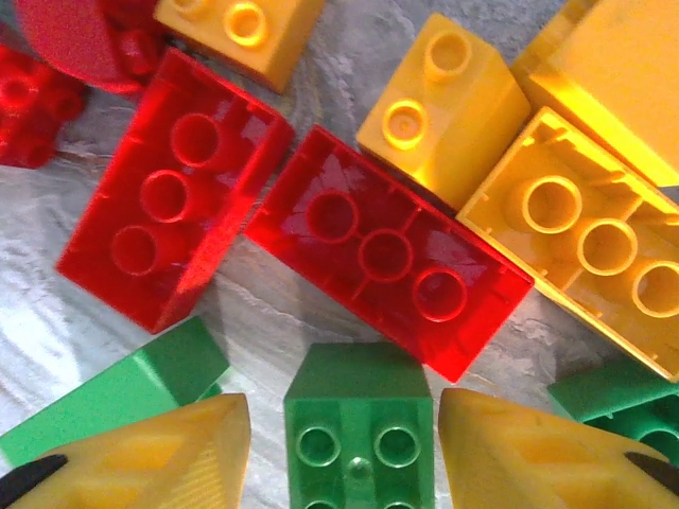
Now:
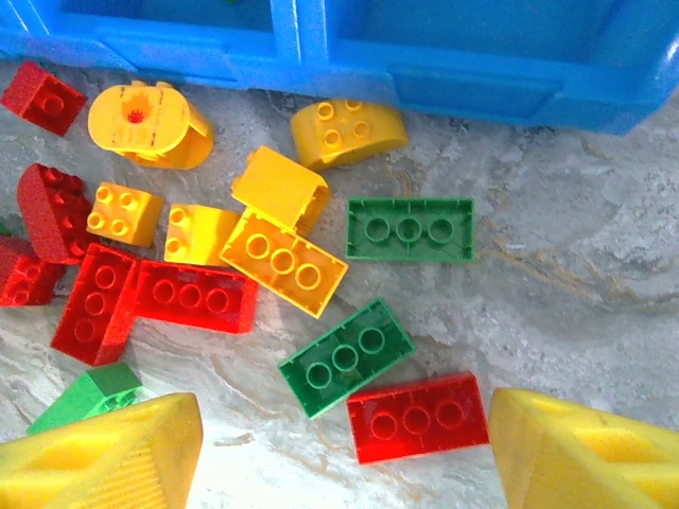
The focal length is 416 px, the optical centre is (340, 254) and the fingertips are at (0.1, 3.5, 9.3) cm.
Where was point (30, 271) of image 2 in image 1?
[11, 88]
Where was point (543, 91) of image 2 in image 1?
out of view
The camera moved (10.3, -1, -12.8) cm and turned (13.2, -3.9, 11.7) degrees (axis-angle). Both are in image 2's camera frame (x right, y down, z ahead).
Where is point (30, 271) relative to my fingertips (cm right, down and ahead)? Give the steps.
Match in image 1: (11, 88)
Lens distortion: too large to triangulate
Depth by eye ≈ 24.0 cm
Right of the camera ≈ -18.2 cm
Down from the camera ≈ 1.0 cm
Offset = (right, down, depth) - fingertips = (-18.2, 1.0, 24.0) - (0.1, 3.5, 9.3) = (-18.3, -2.5, 14.7) cm
Is that point where the fingertips would close? no
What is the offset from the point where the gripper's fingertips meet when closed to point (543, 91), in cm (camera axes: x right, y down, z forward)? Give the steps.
Match in image 1: out of view, so can't triangulate
Depth by eye ≈ 17.5 cm
Right of the camera ≈ 8.6 cm
Down from the camera ≈ -7.0 cm
Offset = (right, down, depth) - fingertips = (8.6, -7.0, 17.5) - (0.1, 3.5, 9.3) = (8.5, -10.5, 8.2) cm
Is that point where the fingertips would close? no
